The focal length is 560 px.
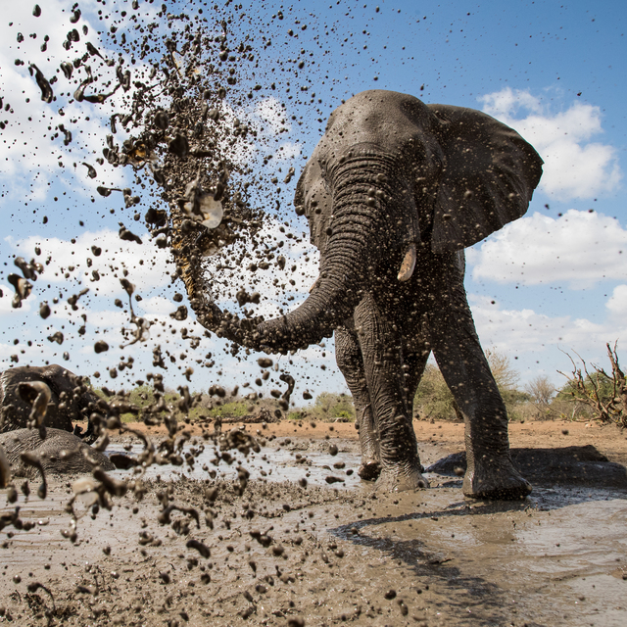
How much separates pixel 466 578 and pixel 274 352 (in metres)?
1.67

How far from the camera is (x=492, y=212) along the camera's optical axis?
18.6 feet

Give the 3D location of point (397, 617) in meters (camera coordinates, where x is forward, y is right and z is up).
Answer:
(2.33, 0.35, -1.26)

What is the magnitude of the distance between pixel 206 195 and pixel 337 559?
2082 millimetres

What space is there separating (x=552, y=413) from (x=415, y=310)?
35.6 feet

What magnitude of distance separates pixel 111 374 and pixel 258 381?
79 cm

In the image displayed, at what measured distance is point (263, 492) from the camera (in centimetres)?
507

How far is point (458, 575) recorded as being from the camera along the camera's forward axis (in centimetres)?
278

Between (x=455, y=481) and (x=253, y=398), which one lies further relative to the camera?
(x=455, y=481)

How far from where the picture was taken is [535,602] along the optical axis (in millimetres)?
2475

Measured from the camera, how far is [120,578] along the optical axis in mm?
2789

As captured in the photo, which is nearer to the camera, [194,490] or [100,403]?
[100,403]

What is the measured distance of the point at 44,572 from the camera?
9.46 feet

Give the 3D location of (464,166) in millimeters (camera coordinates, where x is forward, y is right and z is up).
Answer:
(5559, 1491, 1453)

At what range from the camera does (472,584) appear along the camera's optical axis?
105 inches

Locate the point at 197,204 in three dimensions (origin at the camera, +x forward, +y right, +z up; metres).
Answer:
(3.05, -0.63, 0.59)

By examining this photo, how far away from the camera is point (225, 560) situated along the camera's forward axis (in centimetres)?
294

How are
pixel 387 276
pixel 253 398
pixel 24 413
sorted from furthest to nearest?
pixel 24 413, pixel 387 276, pixel 253 398

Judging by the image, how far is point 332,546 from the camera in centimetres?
311

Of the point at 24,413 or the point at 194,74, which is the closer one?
the point at 194,74

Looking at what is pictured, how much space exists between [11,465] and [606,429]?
28.4ft

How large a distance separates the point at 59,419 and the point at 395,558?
19.2 feet

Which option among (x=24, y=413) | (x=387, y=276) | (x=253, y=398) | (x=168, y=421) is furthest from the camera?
(x=24, y=413)
